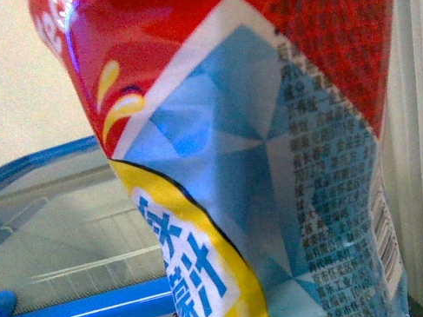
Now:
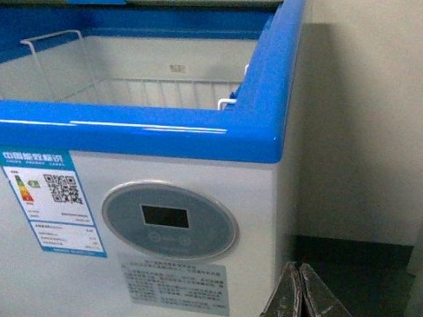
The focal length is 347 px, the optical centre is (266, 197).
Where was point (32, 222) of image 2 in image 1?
out of view
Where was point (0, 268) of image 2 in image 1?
out of view
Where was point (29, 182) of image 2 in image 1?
out of view
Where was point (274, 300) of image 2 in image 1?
on the gripper
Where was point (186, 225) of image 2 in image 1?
out of view
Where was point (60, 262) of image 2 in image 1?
out of view
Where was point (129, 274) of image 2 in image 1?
out of view
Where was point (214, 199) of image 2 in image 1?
out of view
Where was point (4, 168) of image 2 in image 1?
out of view
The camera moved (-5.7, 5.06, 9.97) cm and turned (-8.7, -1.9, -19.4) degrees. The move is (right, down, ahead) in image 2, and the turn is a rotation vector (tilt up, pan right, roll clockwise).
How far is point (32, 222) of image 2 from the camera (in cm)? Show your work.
Match in image 1: out of view, so can't triangulate
Depth ≈ 30.3 cm
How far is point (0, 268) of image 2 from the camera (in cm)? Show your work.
Match in image 1: out of view, so can't triangulate
Depth ≈ 35.2 cm
